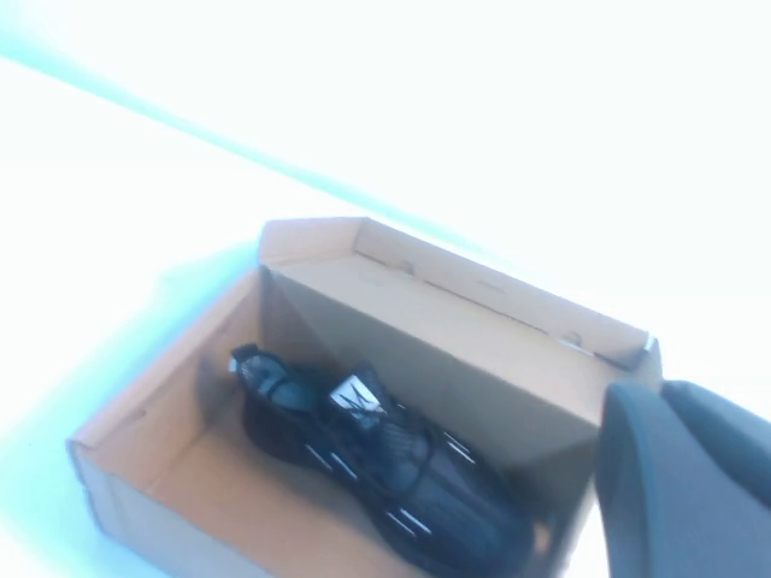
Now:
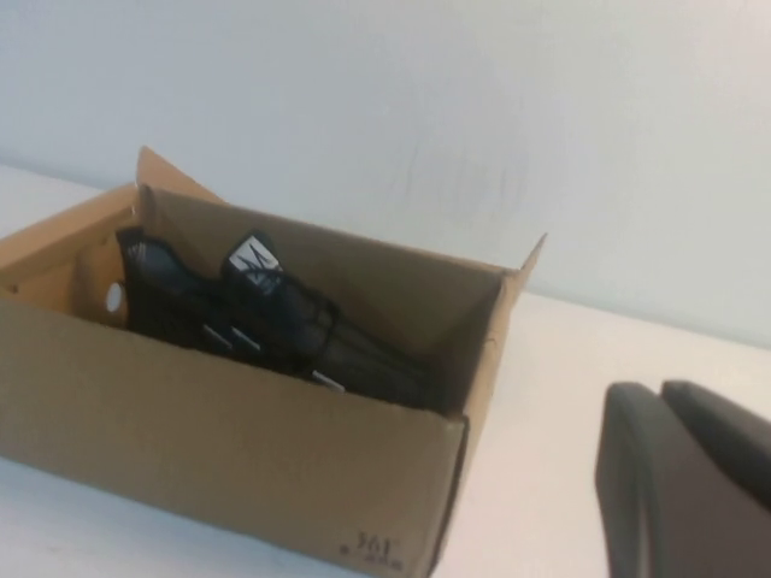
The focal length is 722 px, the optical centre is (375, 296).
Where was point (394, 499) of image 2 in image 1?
out of view
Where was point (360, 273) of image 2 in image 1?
[465, 389]
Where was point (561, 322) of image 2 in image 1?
hidden
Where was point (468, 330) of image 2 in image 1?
[567, 463]
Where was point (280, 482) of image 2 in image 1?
out of view
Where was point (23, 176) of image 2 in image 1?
[171, 144]
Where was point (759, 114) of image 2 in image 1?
out of view
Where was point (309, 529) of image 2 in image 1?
out of view
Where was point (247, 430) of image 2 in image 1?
out of view
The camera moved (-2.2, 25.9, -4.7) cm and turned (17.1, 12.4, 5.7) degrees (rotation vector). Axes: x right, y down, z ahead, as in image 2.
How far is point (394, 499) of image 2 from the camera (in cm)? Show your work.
Match in image 1: out of view, so can't triangulate
Estimated depth ≈ 37.2 cm
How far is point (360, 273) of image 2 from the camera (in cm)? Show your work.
Match in image 1: (465, 389)
Lens distortion: small
Corrected for the turn = (465, 389) rotated by (-17.1, -12.4, -5.7) degrees = (329, 621)
Shift in y = 621 − 273 = 348 px
Pixels from centre = 621 − 296 = 325 px
Depth = (focal length × move down − pixels from centre × move ahead) / shift = (722 × 25.9 − 325 × (-4.7)) / 348 = (18699.8 − (-1527.5)) / 348 = 20227.3 / 348 = 58.1 cm
